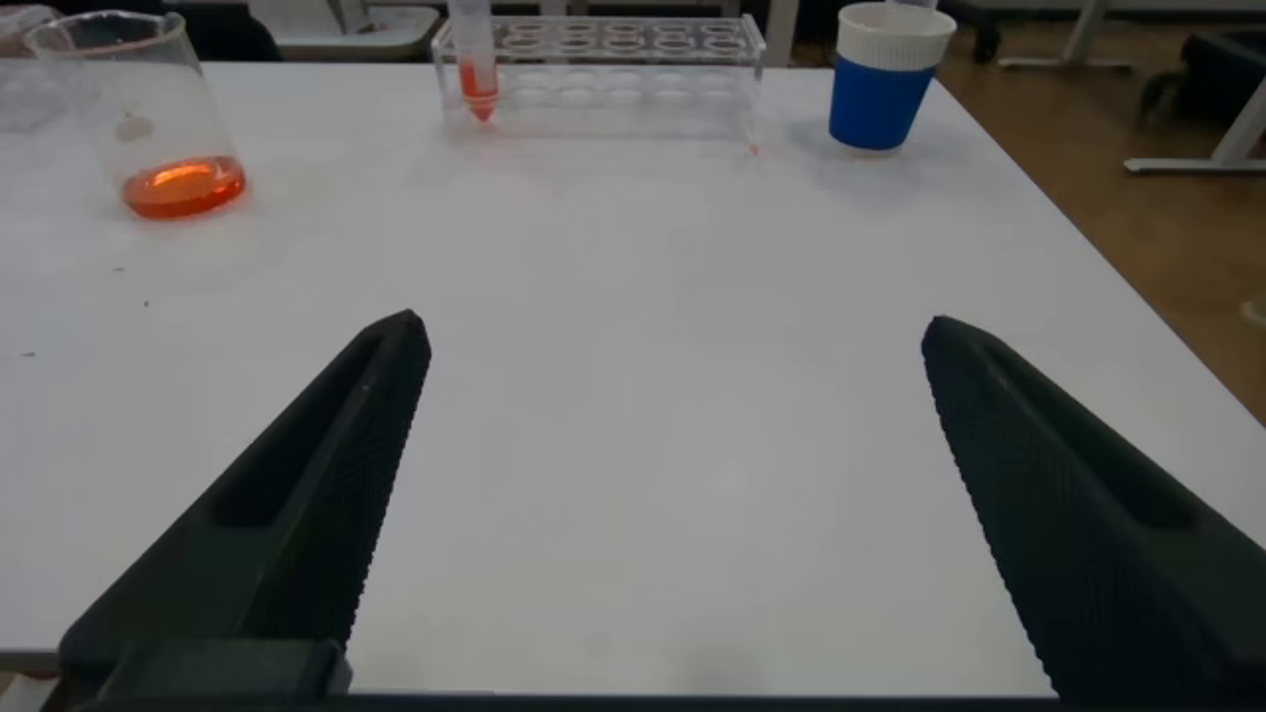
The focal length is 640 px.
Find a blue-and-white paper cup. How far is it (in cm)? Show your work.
Position in the image: (895, 36)
Endpoints: (836, 72), (928, 81)
Apparent size = √((928 − 836)² + (81 − 72)²) = 92 px
True size ≈ 6.3 cm
Distance = focal length × true size / apparent size = 640 × 6.3 / 92 = 43.8 cm
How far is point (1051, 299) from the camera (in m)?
0.370
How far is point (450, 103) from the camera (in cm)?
50.4
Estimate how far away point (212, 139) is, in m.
0.407
